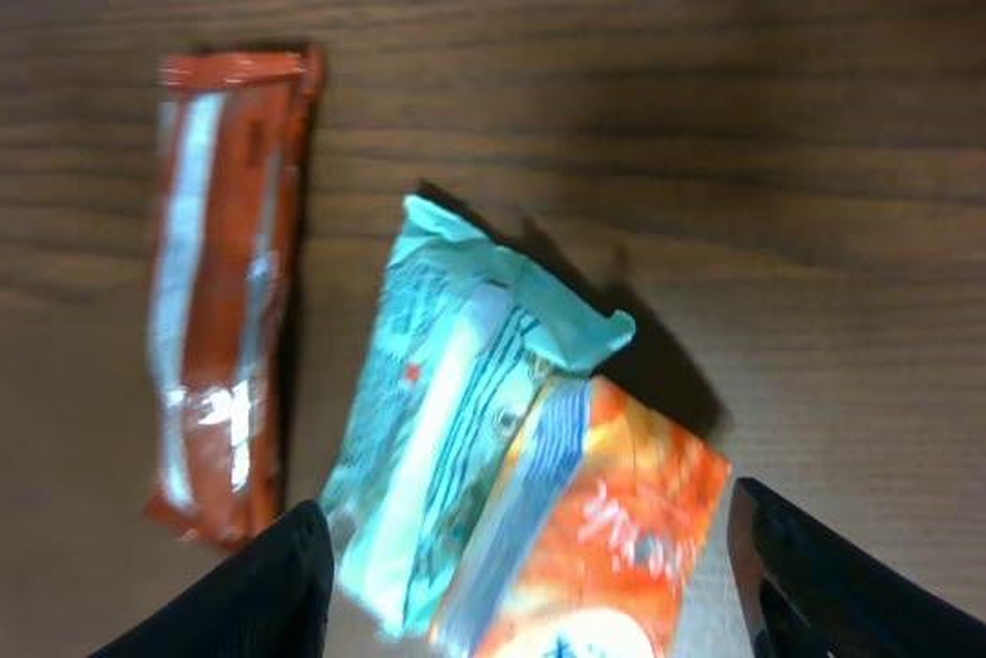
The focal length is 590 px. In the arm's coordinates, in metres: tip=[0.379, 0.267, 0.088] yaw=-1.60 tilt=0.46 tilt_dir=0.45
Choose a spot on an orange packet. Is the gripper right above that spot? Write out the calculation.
Orange packet: pixel (612, 521)
Going straight down, the gripper lands at: (556, 471)
Gap right in the image ≈ 0.013 m
Gap up in the image ≈ -0.011 m
Image right, in the arm's axes = (cos(yaw), sin(yaw)) = (cos(-1.60), sin(-1.60)) = (-0.029, -1.000)
Image up, in the arm's axes = (-sin(yaw), cos(yaw)) = (1.000, -0.029)
Move = gap right × image right + gap up × image up = 0.013 × (-0.029, -1.000) + (-0.011) × (1.000, -0.029) = (-0.011, -0.013) m
Goal = tip + move = (0.379, 0.267) + (-0.011, -0.013) = (0.368, 0.254) m
Length of the move = √((-0.011)² + (-0.013)²) = 0.017 m
Lined up (within 0.02 m)? 0.017 < 0.02, so yes
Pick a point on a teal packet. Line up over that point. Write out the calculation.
Teal packet: pixel (437, 457)
Going straight down, the gripper lands at: (556, 471)
Gap right in the image ≈ -0.033 m
Gap up in the image ≈ -0.002 m
Image right, in the arm's axes = (cos(yaw), sin(yaw)) = (cos(-1.60), sin(-1.60)) = (-0.029, -1.000)
Image up, in the arm's axes = (-sin(yaw), cos(yaw)) = (1.000, -0.029)
Move = gap right × image right + gap up × image up = -0.033 × (-0.029, -1.000) + (-0.002) × (1.000, -0.029) = (-0.001, 0.033) m
Goal = tip + move = (0.379, 0.267) + (-0.001, 0.033) = (0.378, 0.300) m
Length of the move = √((-0.001)² + 0.033²) = 0.033 m
Lined up already (within 0.02 m)? 0.033 ≥ 0.02, so no
